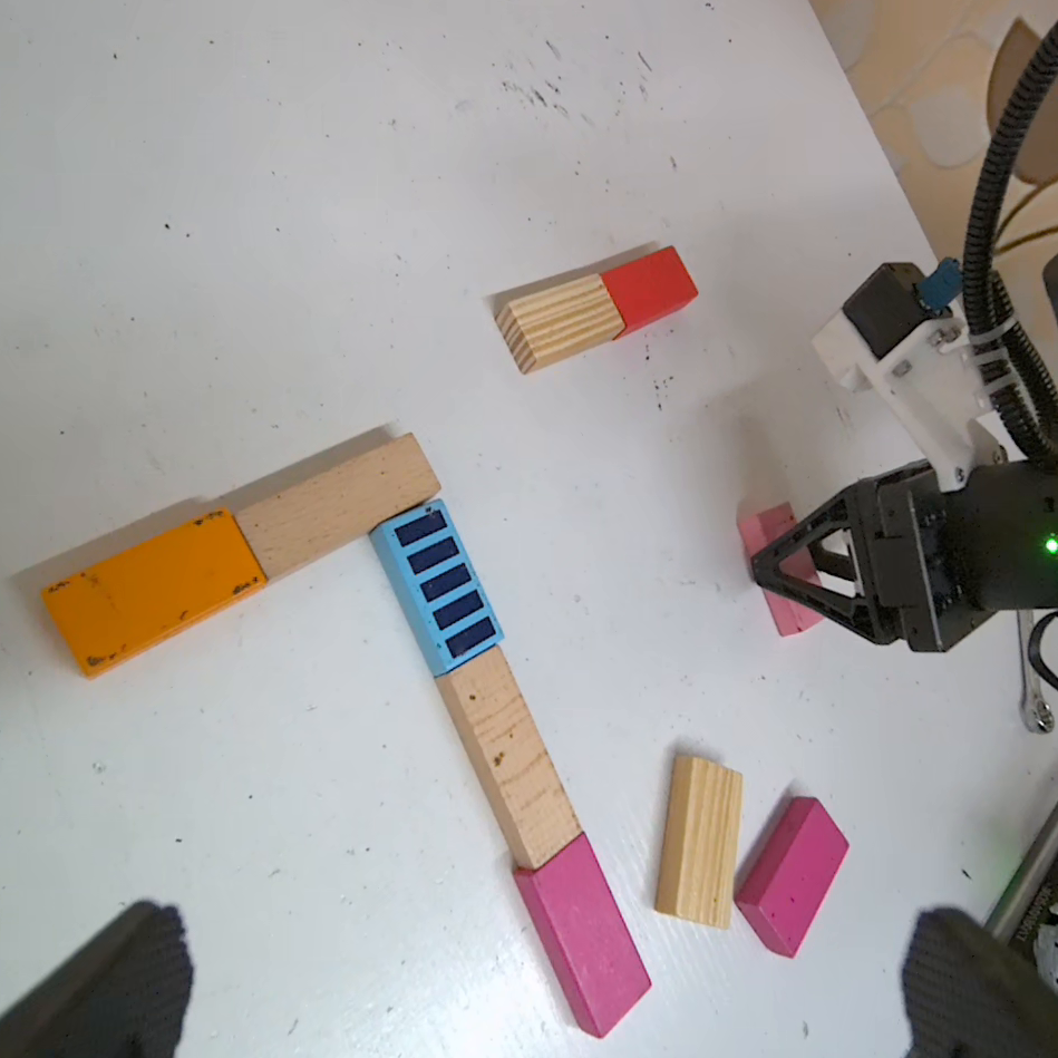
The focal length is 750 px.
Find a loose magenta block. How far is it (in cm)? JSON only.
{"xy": [792, 872], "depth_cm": 32.9}
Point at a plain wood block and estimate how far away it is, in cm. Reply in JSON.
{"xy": [340, 502], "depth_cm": 27.1}
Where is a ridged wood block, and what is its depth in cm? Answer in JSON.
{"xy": [697, 838], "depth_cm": 31.8}
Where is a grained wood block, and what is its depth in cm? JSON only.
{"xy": [555, 323], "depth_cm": 34.6}
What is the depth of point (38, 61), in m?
0.27
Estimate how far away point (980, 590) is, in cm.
30.7
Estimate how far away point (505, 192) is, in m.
0.37
